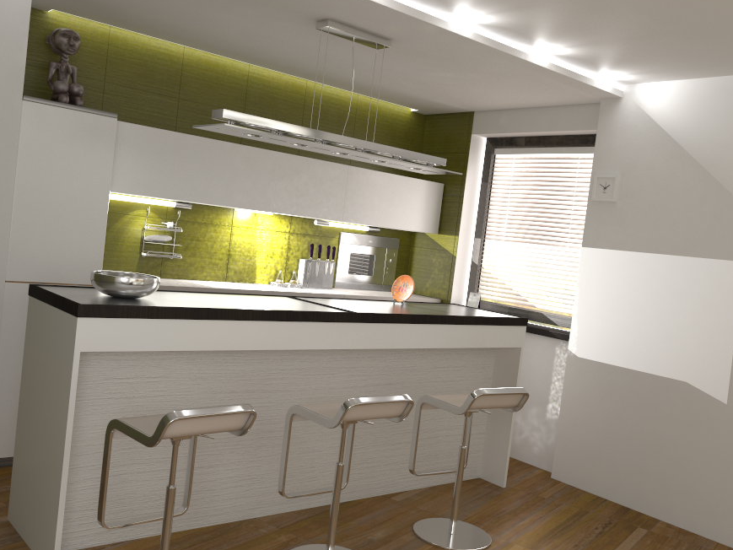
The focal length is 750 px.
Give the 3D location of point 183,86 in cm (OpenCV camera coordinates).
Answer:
(-126, -129, 510)

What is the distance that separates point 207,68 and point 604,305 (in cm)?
318

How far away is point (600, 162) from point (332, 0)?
94.5 inches

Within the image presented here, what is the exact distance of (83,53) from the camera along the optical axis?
4.65m

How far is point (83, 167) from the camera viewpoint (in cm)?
427

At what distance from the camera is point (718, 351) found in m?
4.50

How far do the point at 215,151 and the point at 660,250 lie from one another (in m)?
2.96

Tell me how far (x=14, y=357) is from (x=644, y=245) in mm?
3900

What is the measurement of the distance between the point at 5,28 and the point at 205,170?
4.77 ft

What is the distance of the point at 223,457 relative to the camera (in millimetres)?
3769

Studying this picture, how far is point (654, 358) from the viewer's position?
4801 mm

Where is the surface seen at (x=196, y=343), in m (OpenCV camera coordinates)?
(-0.77, 0.31, 3.36)

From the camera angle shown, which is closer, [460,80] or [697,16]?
[697,16]

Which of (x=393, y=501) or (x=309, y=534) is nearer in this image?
(x=309, y=534)

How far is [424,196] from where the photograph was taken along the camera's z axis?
20.5 feet

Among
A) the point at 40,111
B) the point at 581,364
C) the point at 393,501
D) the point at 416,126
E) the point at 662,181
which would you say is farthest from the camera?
the point at 416,126

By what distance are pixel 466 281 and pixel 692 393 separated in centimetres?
221

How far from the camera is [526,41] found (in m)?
4.30

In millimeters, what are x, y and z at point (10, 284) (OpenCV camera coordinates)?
(-1966, 54, 4086)

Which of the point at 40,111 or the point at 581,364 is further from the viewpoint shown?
the point at 581,364

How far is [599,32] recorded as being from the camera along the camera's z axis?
398cm

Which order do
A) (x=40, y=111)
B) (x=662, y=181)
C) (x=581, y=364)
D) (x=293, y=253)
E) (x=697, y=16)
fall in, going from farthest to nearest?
(x=293, y=253), (x=581, y=364), (x=662, y=181), (x=40, y=111), (x=697, y=16)

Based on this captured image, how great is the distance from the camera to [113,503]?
3409 millimetres
